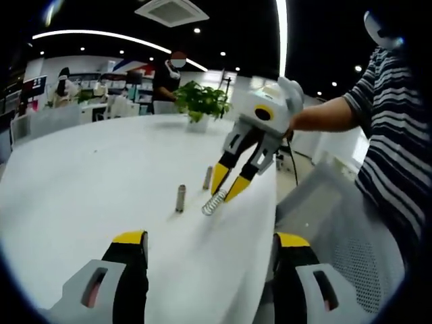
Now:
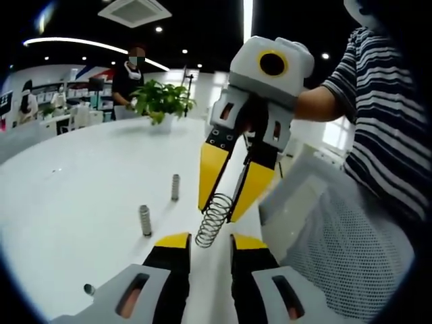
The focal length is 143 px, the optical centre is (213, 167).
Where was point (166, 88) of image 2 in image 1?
[205, 90]
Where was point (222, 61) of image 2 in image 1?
[259, 67]
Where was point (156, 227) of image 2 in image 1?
[187, 206]
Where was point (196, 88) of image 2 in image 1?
[234, 90]
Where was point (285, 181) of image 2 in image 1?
[300, 187]
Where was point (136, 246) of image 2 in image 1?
[168, 217]
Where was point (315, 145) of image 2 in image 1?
[344, 161]
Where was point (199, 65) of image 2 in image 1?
[237, 69]
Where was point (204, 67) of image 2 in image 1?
[242, 71]
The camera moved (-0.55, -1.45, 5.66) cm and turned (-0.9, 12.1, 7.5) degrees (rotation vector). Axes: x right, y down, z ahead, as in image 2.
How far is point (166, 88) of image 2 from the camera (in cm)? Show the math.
Match in image 1: (205, 90)
Lens distortion: too large to triangulate
Depth by eye ≈ 70.8 cm
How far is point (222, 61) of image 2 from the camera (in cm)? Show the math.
Match in image 1: (259, 67)
Lens distortion: too large to triangulate
Depth by eye ≈ 367.7 cm
